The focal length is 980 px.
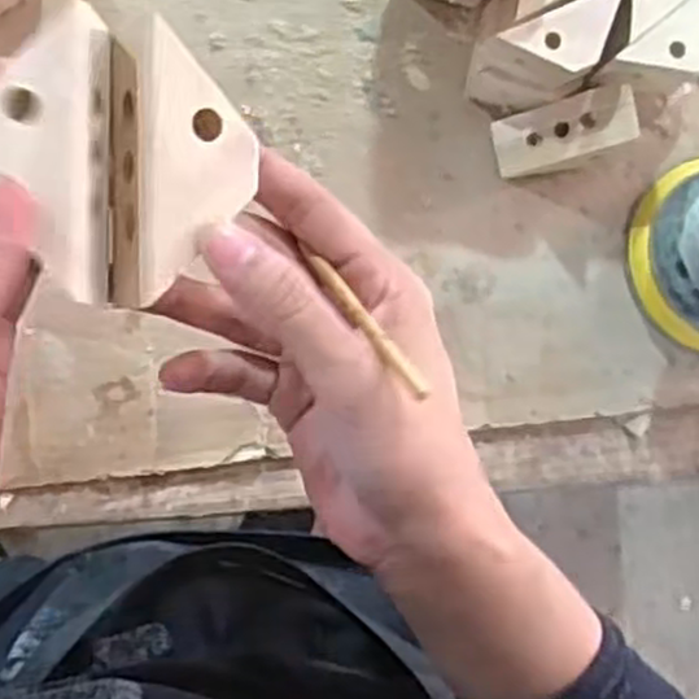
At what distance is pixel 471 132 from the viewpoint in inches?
23.72

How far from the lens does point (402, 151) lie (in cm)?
59.6

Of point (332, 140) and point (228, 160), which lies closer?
point (228, 160)

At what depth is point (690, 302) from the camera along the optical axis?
0.580 metres

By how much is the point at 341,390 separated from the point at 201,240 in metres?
0.060

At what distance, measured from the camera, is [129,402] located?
54.7cm

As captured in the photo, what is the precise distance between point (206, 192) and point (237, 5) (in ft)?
1.114

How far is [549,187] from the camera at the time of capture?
0.609 m

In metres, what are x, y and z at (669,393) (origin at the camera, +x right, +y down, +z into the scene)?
(0.194, 0.027, 0.604)

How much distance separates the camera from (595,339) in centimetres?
59.9

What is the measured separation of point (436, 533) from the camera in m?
0.304

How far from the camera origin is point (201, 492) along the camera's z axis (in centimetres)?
55.9

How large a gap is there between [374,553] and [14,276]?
0.143 metres

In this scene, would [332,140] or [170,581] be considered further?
[332,140]

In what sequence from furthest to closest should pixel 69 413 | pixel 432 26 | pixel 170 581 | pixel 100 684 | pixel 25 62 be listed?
pixel 432 26 → pixel 69 413 → pixel 170 581 → pixel 100 684 → pixel 25 62

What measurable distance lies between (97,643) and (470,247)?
321mm

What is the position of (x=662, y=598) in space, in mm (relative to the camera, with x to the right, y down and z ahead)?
(463, 371, 1472)

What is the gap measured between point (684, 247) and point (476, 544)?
337 millimetres

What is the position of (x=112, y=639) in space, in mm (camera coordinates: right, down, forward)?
(-98, 119, 397)

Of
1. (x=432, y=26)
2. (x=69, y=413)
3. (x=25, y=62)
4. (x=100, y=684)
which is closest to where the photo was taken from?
(x=25, y=62)

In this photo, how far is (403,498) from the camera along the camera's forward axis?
300 mm

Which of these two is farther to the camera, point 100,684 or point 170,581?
point 170,581

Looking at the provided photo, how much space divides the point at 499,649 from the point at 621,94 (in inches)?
13.69
